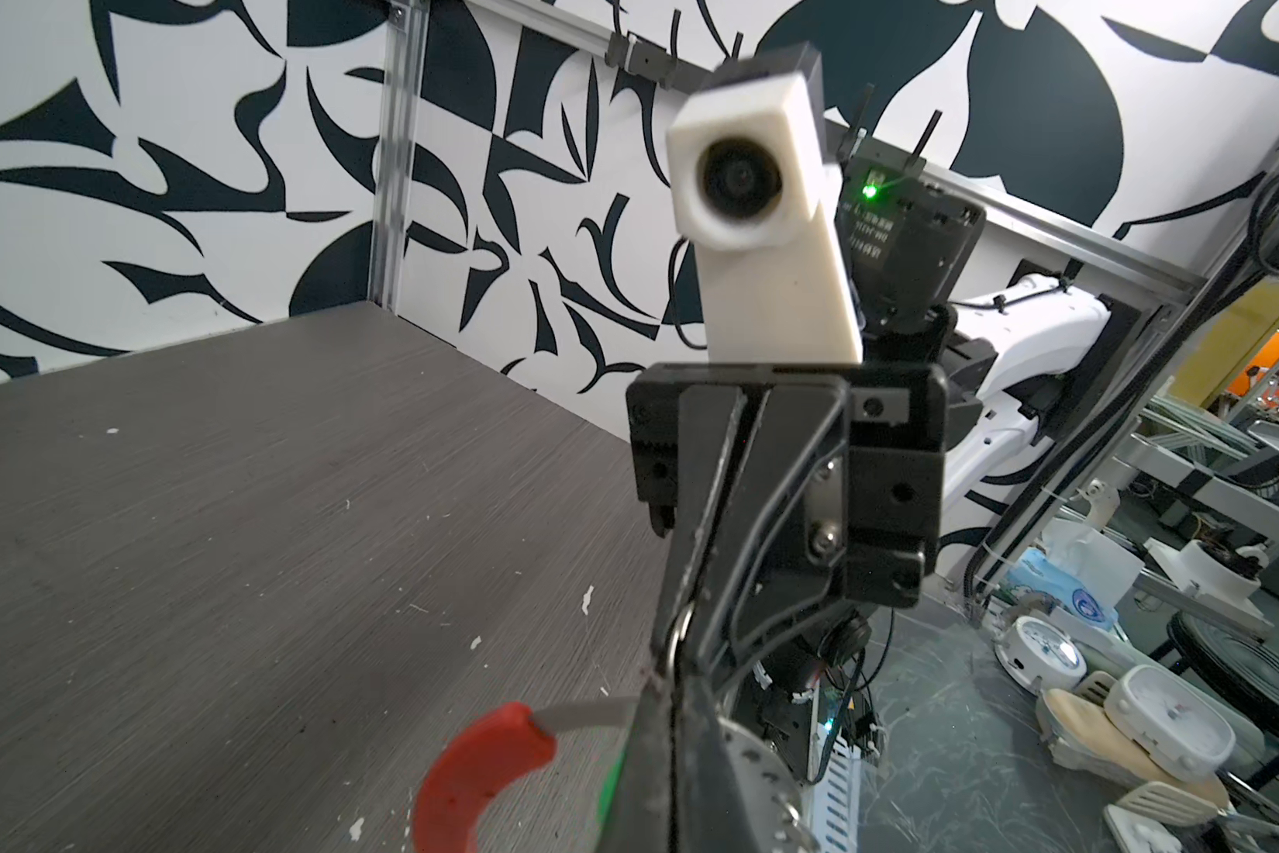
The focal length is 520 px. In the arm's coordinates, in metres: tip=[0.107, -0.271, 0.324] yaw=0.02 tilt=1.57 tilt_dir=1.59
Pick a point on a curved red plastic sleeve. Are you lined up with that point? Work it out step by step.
Curved red plastic sleeve: pixel (499, 748)
Going straight down, the gripper lands: below the picture
Gap right in the picture ≈ -0.027 m
Gap up in the picture ≈ 0.011 m
Picture right, in the arm's axes = (cos(yaw), sin(yaw)) = (cos(0.02), sin(0.02)) = (1.000, 0.020)
Picture up, in the arm's axes = (-sin(yaw), cos(yaw)) = (-0.020, 1.000)
Move = gap right × picture right + gap up × picture up = -0.027 × (1.000, 0.020) + 0.011 × (-0.020, 1.000) = (-0.027, 0.010) m
Goal = tip + move = (0.107, -0.271) + (-0.027, 0.010) = (0.080, -0.261) m
Distance to move = √((-0.027)² + 0.010²) = 0.029 m
Lined up (within 0.02 m)? 0.029 ≥ 0.02, so no
